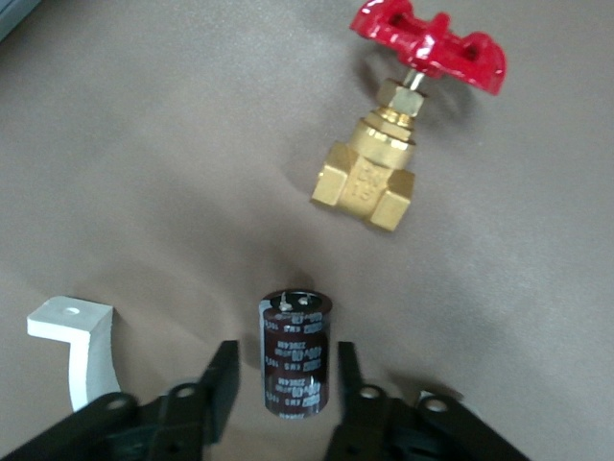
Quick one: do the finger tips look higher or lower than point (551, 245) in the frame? lower
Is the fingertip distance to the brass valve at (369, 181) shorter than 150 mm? yep
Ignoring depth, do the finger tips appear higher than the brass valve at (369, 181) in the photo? nope
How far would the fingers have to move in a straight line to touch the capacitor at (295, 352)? 32 mm
